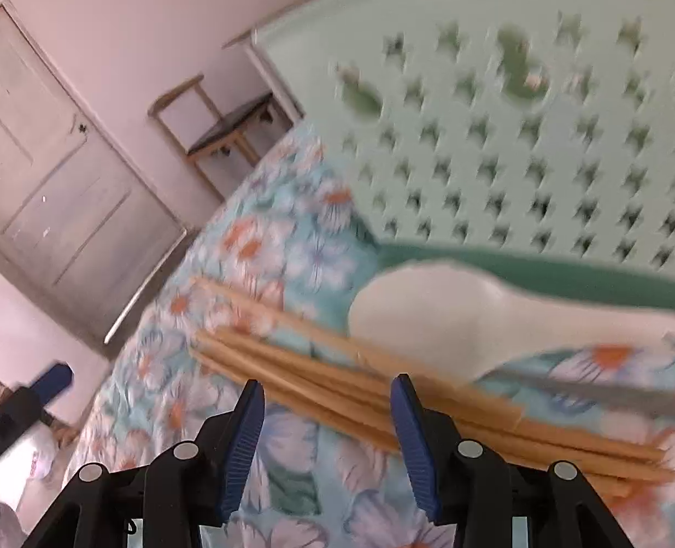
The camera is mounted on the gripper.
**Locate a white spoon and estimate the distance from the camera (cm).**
465,310, 15 cm

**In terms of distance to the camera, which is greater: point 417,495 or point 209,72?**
point 209,72

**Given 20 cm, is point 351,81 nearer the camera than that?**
yes

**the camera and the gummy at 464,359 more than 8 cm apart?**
not visible

